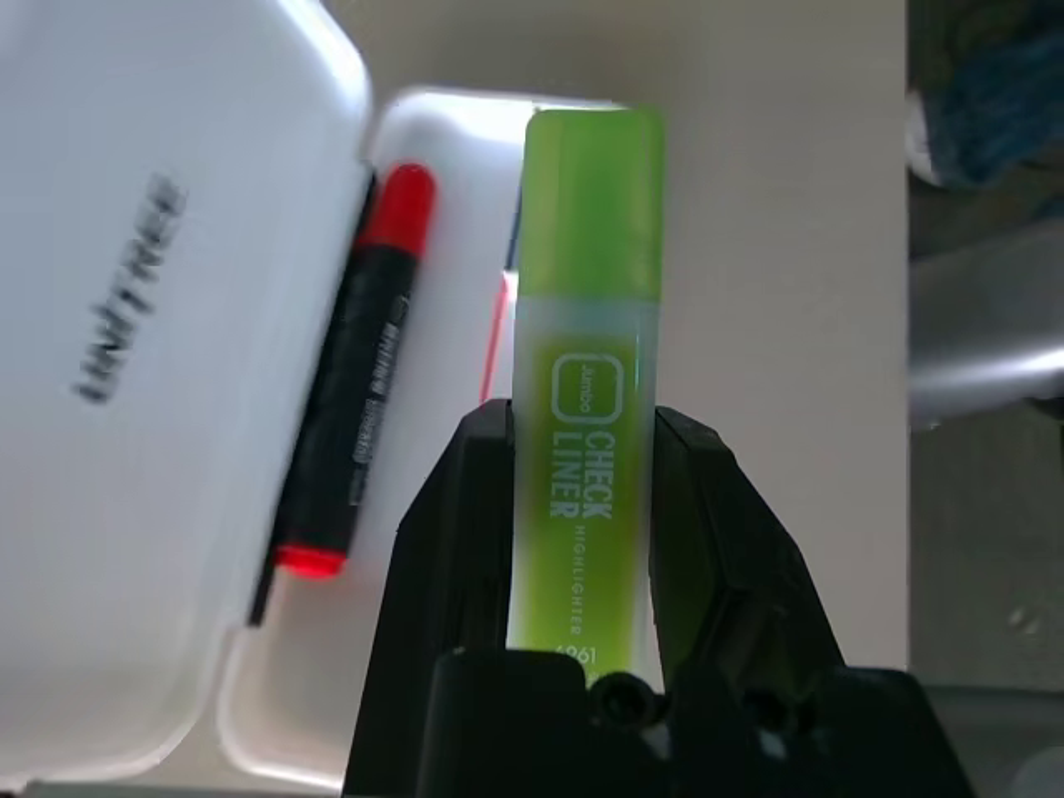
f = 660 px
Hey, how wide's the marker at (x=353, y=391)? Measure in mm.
20 mm
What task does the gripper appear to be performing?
Moving a highlighter into or out of a case.
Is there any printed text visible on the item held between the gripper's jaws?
Yes, there is printed text on the held item.
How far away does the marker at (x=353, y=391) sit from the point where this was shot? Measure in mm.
178 mm
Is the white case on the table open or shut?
The white case is open.
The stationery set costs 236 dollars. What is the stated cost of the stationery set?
236 dollars.
